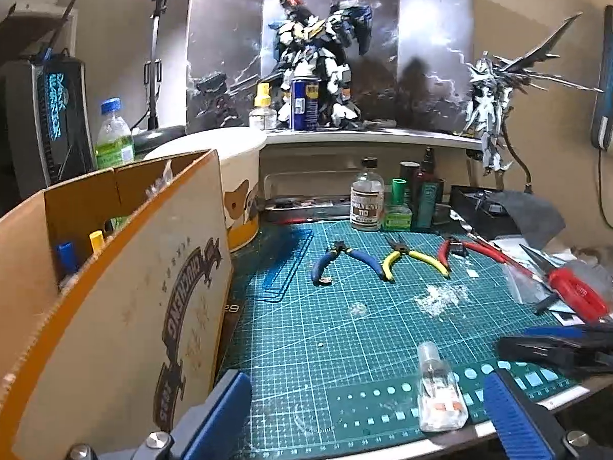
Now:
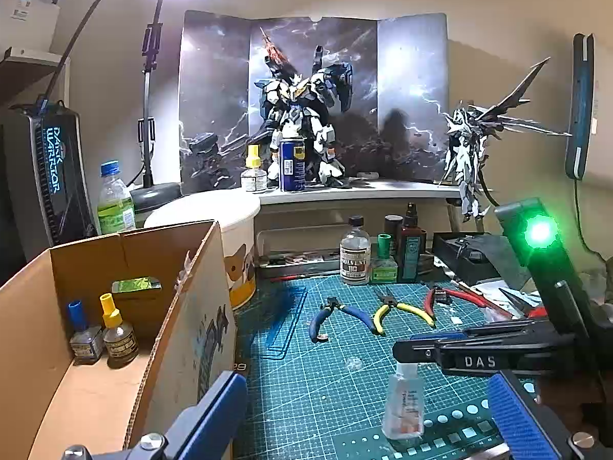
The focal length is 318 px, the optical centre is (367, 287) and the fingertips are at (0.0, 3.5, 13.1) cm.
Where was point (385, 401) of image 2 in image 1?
[390, 353]
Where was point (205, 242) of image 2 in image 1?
[196, 163]
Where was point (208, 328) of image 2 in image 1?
[190, 254]
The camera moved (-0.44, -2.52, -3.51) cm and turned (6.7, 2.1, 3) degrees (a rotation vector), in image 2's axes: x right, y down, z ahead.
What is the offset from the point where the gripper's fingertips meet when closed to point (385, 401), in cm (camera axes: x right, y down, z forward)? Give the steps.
Same point in image 1: (390, 353)
Lens distortion: too large to triangulate
Depth by eye: about 25.0 cm
Right of the camera: about 1.5 cm
Down from the camera: about 9.3 cm
From the fingertips = (right, down, depth) - fingertips = (1.5, 9.3, 25.0) - (0.0, 3.5, 13.1) = (1.5, 5.8, 11.9) cm
Between the fingers? no
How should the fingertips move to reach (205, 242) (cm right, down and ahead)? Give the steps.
Same point in image 1: (196, 163)
Lens distortion: too large to triangulate
Depth by eye: about 25.0 cm
Right of the camera: about -14.2 cm
Down from the camera: about -4.0 cm
From the fingertips = (right, down, depth) - fingertips = (-14.2, -4.0, 25.0) - (0.0, 3.5, 13.1) = (-14.2, -7.5, 11.9) cm
Between the fingers? no
